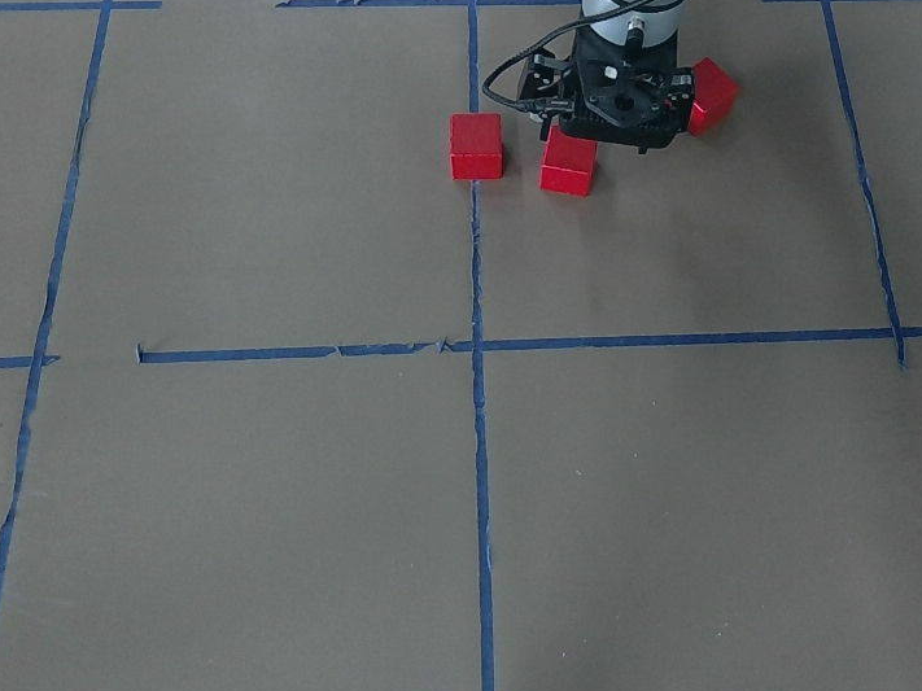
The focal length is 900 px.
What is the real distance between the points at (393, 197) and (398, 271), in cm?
7.8
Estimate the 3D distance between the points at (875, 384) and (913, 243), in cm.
15.4
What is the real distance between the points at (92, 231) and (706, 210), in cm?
60.1
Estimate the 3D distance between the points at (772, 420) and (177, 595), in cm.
53.3
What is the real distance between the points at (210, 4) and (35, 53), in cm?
18.6
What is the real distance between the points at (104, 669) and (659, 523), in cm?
46.5
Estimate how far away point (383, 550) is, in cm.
75.7
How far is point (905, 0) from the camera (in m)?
1.019
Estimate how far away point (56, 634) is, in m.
0.723
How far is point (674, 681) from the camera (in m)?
0.725
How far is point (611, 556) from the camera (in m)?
0.760
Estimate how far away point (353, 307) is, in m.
0.844
